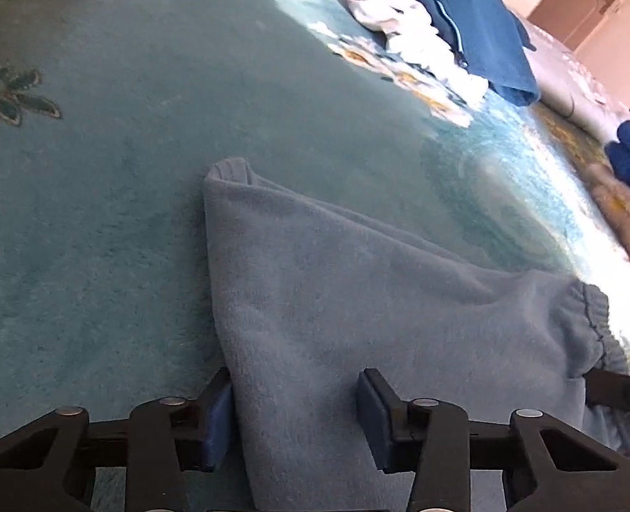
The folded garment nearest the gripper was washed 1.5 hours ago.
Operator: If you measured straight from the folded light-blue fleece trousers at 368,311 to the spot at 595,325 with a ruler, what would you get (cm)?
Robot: 15.4
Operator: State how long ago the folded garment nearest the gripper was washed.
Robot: 1.5 hours ago
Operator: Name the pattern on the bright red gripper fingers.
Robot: The gripper fingers are black, not red, and look plain.
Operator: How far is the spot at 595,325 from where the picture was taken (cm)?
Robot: 23.1
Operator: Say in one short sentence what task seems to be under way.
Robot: A gripper seems to be folding or handling laundry.
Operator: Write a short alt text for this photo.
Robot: Black gripper over a folded grey-blue garment
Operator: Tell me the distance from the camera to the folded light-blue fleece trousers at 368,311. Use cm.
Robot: 17.0
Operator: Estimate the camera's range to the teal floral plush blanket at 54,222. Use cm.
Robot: 15.9
